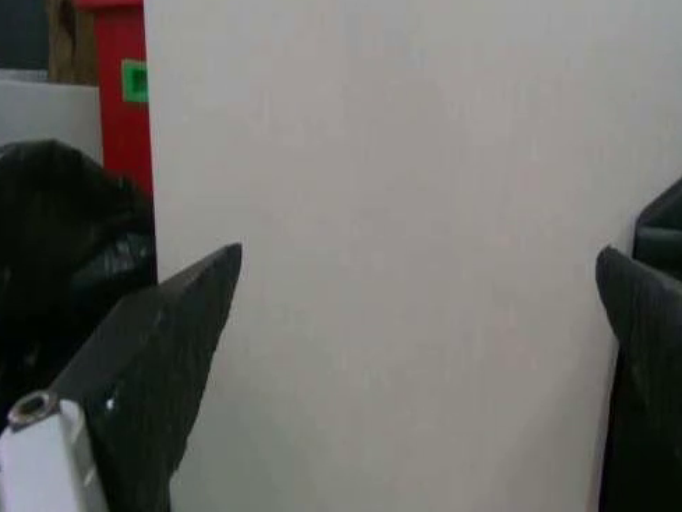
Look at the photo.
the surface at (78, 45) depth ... 793 millimeters
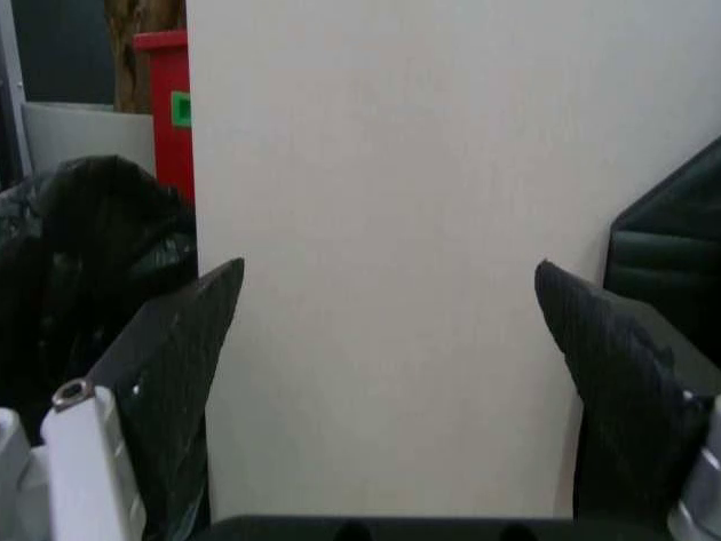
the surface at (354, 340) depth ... 439 millimeters
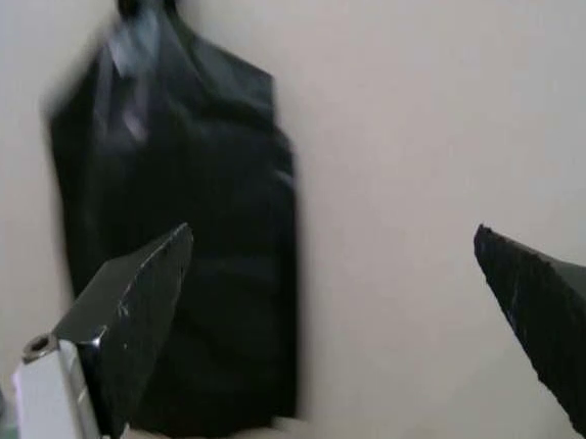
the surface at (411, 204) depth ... 376 millimeters
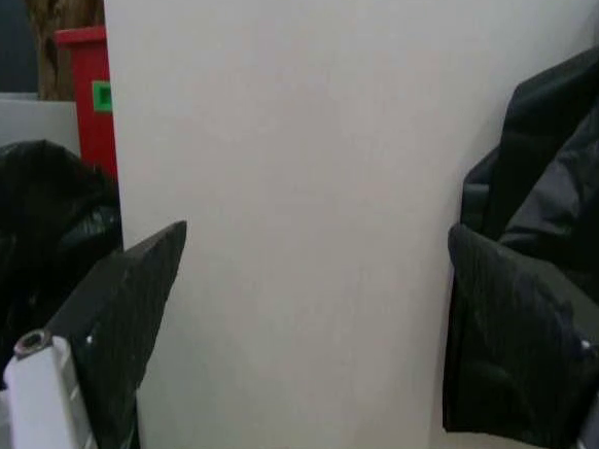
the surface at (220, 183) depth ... 442 millimeters
